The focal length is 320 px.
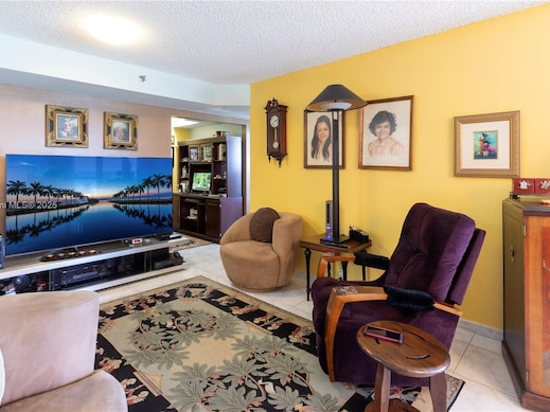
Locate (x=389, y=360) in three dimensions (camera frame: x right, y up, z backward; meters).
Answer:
(0.49, -0.66, -1.42)

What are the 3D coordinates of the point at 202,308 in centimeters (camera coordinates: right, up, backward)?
(-68, -97, -303)

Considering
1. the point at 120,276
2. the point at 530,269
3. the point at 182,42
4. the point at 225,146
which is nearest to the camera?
the point at 530,269

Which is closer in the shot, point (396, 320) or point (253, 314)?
point (396, 320)

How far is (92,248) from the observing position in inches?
145

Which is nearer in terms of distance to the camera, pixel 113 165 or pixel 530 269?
pixel 530 269

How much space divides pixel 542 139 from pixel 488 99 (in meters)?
0.47

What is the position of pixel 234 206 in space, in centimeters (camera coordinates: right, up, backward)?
(-73, 0, -579)

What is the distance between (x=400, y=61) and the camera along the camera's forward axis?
299 centimetres

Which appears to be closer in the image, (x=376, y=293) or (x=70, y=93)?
(x=376, y=293)

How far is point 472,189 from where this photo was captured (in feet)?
8.75

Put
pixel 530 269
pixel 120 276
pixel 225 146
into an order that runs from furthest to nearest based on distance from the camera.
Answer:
pixel 225 146, pixel 120 276, pixel 530 269

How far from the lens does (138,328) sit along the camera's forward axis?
2.62 metres

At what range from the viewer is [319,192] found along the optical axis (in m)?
3.67

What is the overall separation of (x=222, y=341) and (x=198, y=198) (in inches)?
155

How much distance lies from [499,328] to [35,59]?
4590 mm

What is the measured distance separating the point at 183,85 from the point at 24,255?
104 inches

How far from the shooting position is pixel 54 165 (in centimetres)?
331

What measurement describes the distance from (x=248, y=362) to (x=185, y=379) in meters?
0.42

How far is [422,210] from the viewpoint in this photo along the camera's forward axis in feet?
7.72

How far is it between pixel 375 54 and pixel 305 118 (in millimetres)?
939

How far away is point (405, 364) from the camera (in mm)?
1386

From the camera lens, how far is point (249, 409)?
1762 mm
